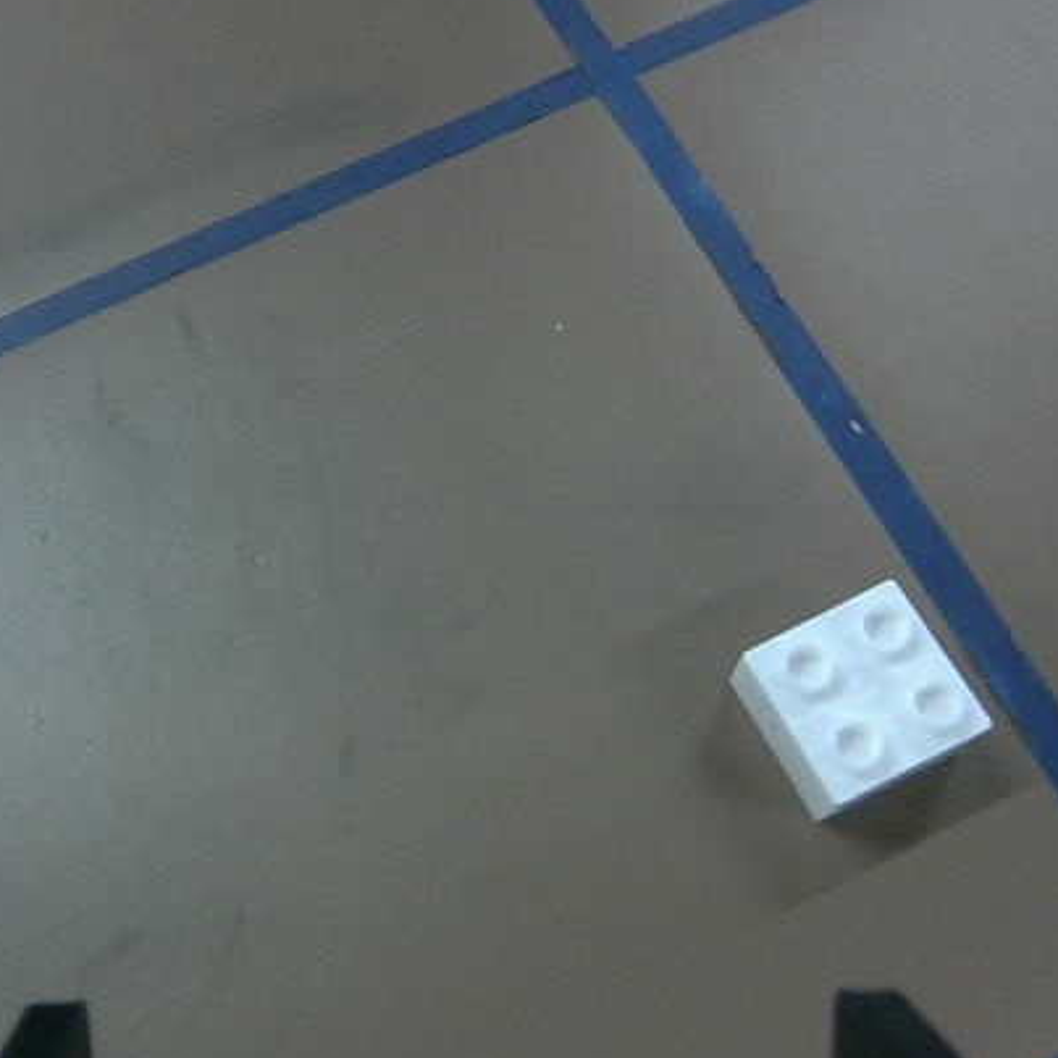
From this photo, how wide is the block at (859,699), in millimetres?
approx. 34 mm
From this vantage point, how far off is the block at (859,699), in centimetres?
approx. 21.9 cm
